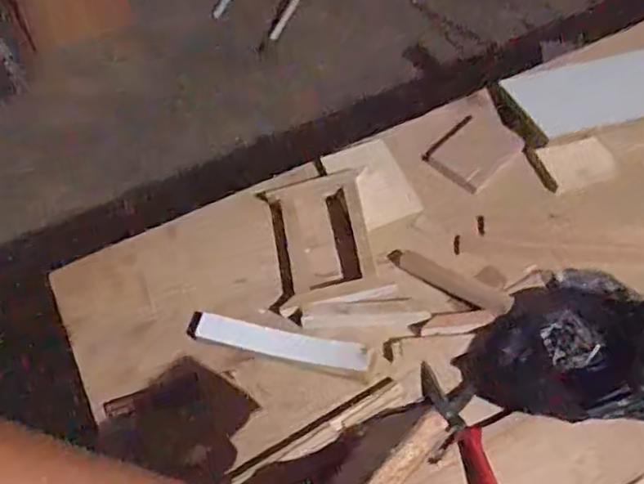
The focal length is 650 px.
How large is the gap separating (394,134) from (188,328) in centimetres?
37.5

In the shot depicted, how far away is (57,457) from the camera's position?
0.39m

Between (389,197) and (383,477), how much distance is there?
1.604ft

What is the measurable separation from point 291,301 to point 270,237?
0.10 meters

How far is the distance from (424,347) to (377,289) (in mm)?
85

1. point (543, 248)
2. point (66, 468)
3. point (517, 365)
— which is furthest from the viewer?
point (543, 248)

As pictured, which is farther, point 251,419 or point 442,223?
point 442,223

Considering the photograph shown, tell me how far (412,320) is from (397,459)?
359 mm

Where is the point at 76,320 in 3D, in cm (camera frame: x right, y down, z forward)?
(-27.7, 8.9, 73.0)

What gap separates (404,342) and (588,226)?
274mm

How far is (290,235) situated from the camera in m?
0.80

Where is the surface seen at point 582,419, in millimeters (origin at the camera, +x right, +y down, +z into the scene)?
(268, 182, 665)

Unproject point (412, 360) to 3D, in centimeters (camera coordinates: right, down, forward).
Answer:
(10.2, 13.4, 73.0)

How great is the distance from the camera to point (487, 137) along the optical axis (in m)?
0.87

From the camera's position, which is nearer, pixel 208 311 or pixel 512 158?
pixel 208 311

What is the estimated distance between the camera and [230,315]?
0.77 metres

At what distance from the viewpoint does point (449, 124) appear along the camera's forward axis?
888 mm

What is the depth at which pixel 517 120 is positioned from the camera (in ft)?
2.84

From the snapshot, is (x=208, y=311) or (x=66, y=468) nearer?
(x=66, y=468)

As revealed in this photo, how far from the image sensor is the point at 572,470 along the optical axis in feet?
2.12

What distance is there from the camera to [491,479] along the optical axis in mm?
646

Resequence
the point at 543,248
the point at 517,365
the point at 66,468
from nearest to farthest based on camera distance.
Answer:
the point at 66,468, the point at 517,365, the point at 543,248

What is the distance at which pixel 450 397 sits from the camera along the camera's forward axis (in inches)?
27.65
